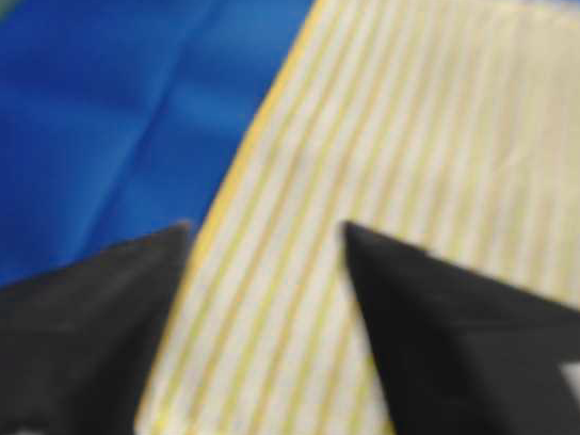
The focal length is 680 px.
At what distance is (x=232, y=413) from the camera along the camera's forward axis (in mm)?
300

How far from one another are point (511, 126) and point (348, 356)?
182 millimetres

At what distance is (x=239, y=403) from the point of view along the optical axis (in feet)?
0.992

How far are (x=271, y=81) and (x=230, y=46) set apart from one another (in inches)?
1.62

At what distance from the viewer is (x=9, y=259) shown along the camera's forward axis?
0.329 m

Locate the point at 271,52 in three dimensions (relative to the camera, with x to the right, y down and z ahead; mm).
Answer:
(-12, -107, 438)

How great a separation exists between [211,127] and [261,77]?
0.177ft

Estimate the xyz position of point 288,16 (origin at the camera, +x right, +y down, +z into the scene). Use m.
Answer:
(-0.001, -0.137, 0.460)

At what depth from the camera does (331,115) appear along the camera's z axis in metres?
0.406

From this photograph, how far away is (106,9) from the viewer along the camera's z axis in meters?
0.445

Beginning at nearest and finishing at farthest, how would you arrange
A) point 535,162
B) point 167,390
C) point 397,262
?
point 397,262
point 167,390
point 535,162

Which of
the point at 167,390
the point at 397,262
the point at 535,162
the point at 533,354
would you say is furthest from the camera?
the point at 535,162

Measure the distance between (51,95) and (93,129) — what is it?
0.038 metres

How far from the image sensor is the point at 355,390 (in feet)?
1.008

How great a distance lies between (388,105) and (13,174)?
22.2 cm

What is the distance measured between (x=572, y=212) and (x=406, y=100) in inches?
4.57

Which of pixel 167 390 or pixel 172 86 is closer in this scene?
pixel 167 390

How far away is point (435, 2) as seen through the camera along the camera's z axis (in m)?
0.477

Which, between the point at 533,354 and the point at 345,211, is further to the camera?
the point at 345,211

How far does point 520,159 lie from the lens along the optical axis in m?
0.391

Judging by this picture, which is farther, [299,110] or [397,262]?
[299,110]

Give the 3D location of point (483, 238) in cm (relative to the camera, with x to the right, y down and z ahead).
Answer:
(10.1, 1.1, 35.7)

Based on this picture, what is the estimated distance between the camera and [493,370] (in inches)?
2.98
